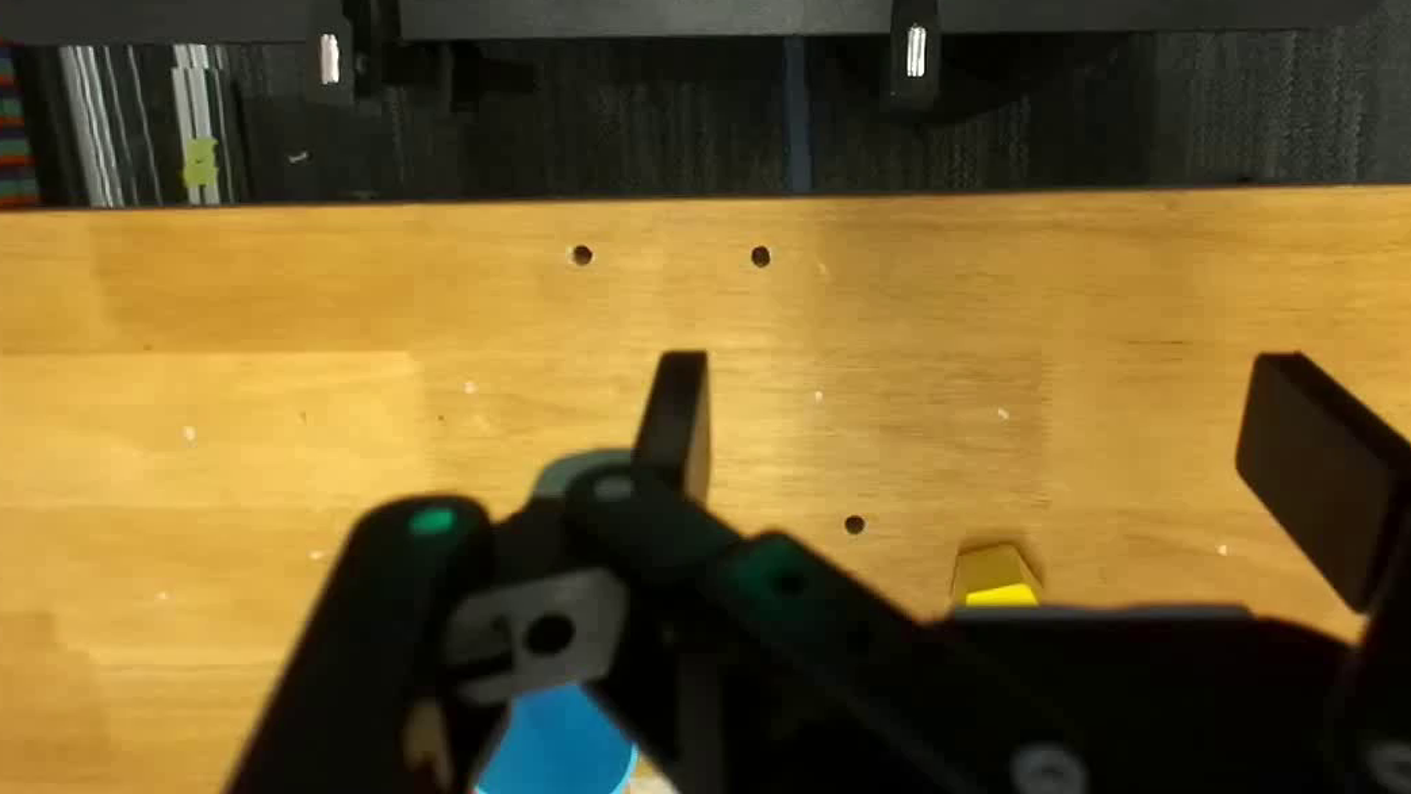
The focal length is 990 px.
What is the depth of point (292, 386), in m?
0.466
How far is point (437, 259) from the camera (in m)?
0.449
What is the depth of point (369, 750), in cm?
7.7
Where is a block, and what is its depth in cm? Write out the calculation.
Location: (995, 578)
Edge pixels: (954, 575), (1034, 575)
Span in pixels = 1034 − 954 = 80 px
Real span ≈ 3.5 cm
Depth = focal length × real span ÷ span in pixels = 990 × 3.5 ÷ 80 = 43.3 cm
